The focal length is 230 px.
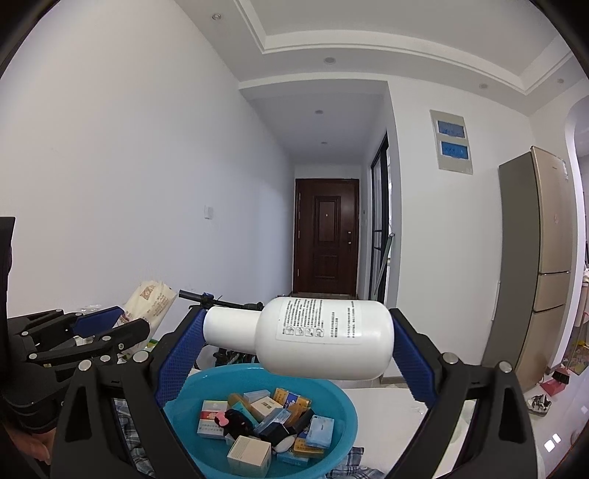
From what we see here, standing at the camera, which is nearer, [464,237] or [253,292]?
[464,237]

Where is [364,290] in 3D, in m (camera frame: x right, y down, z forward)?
(1.100, 0.685, 3.349)

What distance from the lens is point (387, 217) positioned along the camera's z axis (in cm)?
234.2

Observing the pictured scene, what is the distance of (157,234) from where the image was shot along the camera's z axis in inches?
37.13

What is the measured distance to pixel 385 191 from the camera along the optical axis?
7.772 feet

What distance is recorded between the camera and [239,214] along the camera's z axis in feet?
6.172

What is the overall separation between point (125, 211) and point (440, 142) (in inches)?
76.87

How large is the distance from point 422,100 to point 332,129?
140.8 centimetres

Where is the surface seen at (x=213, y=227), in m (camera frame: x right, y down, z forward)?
(-0.547, -0.132, 1.477)

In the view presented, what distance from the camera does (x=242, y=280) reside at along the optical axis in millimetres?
1990

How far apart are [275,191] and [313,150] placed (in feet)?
3.541

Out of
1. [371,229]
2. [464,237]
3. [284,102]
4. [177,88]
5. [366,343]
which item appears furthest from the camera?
[371,229]

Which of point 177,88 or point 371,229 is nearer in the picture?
point 177,88

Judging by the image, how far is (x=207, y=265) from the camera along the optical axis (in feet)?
4.657

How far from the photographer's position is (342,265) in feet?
13.591

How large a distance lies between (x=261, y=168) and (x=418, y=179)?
1.619 m

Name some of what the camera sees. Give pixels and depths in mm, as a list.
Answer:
- white bottle (324, 339): 87 mm
- blue basin (342, 435): 258 mm

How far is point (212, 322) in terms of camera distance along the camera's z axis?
102 mm
